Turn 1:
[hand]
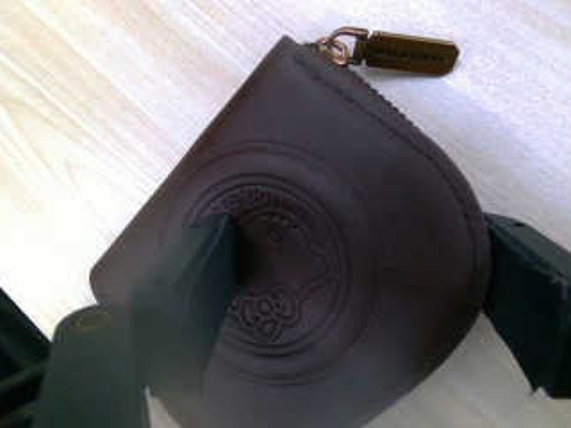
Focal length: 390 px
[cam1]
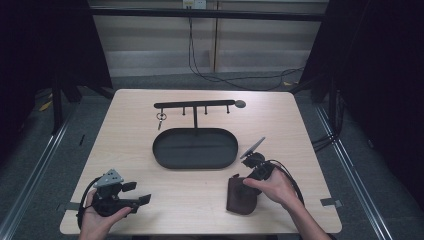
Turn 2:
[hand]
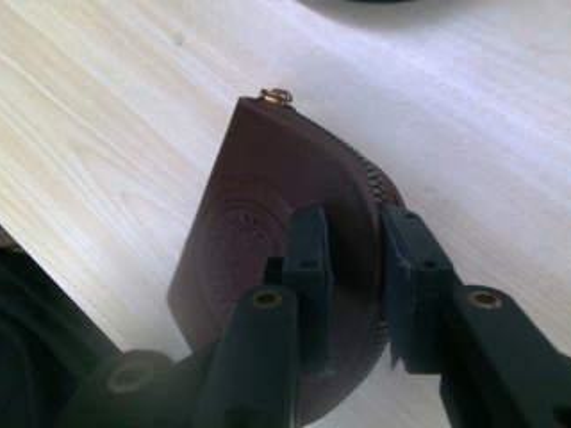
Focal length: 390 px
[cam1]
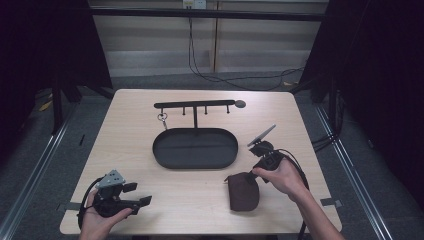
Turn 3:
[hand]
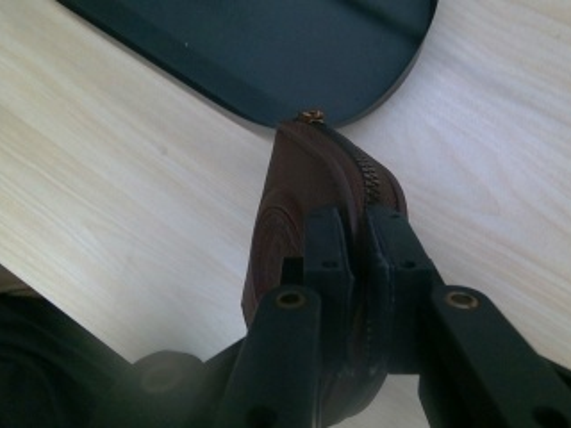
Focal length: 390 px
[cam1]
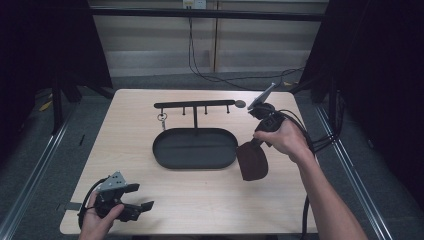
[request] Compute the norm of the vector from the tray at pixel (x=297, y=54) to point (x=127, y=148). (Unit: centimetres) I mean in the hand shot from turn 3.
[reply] roughly 13.4cm
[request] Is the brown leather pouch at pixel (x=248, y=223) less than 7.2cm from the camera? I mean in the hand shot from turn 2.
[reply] no
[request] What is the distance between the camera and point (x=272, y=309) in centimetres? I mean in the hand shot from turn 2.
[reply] roughly 6.9cm
